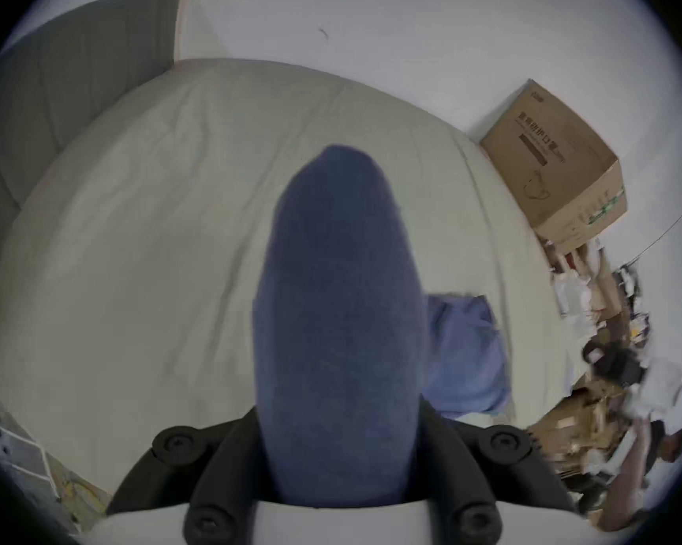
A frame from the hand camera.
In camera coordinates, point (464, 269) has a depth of 0.364 m.
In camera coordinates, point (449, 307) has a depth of 0.289 m.
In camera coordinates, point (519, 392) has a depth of 0.302 m.
